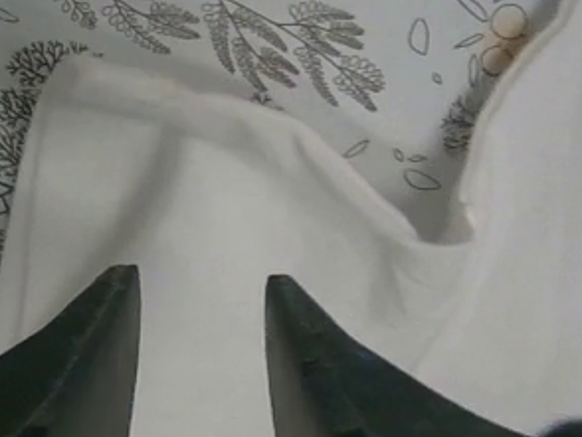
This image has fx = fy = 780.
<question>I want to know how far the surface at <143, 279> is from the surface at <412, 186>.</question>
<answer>74 millimeters</answer>
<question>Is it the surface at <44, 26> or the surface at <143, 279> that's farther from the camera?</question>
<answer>the surface at <143, 279></answer>
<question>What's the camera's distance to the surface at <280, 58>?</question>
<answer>185 millimeters</answer>
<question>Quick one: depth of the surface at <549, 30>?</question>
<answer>194 millimeters</answer>
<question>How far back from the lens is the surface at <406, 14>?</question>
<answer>187 millimeters</answer>
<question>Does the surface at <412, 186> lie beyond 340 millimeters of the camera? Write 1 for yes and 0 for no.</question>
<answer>0</answer>
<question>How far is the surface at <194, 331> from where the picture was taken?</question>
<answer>209 millimeters</answer>
